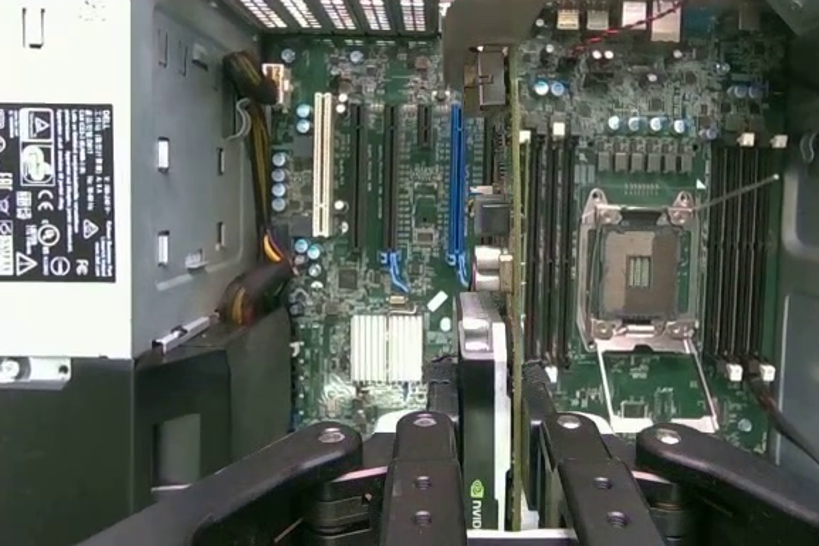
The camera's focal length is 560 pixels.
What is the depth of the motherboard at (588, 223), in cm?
35.2
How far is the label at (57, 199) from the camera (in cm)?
20.4
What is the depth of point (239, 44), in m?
0.31
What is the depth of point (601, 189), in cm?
35.0
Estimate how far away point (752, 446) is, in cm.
35.9
